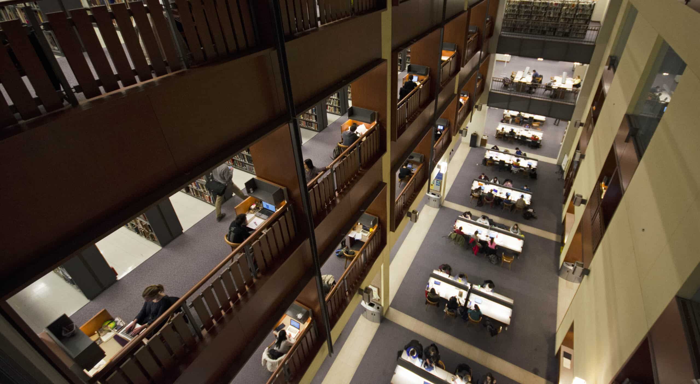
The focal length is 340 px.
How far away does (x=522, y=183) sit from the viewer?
637 inches

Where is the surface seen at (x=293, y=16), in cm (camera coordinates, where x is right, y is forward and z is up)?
(-72, 432, 223)

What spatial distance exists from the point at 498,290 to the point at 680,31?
870 cm

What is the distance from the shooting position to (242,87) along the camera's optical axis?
12.8 feet

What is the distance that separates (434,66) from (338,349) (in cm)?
841

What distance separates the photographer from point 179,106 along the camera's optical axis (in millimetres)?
3309

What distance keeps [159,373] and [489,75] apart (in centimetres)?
1713

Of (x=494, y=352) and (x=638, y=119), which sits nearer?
(x=638, y=119)

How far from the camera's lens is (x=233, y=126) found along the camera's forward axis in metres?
3.96

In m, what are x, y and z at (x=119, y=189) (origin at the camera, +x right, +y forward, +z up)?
(-2.05, 3.02, 0.02)

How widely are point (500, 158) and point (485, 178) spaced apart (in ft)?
6.80

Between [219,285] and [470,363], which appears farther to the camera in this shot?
[470,363]

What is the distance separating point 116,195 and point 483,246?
11.9m

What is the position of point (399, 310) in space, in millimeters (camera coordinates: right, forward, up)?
(1583, 10984, -3822)

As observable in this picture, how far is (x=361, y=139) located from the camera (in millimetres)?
6516

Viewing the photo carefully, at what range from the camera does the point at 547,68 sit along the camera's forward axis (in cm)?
2558

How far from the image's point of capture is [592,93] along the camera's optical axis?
45.4 ft

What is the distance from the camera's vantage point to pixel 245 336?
16.6 ft

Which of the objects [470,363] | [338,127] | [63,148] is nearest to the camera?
[63,148]

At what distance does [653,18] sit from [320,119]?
1286cm

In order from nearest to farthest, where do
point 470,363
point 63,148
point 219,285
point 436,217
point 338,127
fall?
point 63,148, point 219,285, point 470,363, point 436,217, point 338,127

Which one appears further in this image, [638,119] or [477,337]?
[477,337]

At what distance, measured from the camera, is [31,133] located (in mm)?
2350
